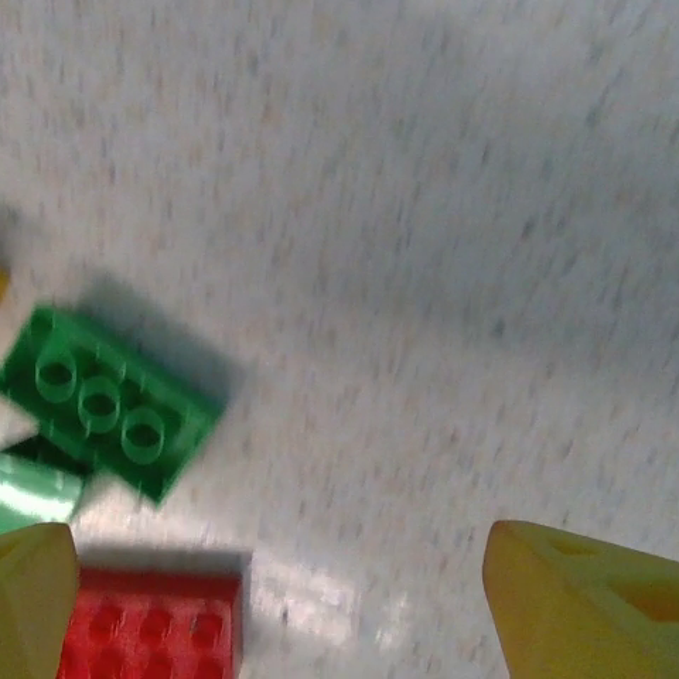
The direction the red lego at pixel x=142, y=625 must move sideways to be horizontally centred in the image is right.
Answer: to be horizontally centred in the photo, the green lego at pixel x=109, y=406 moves right.
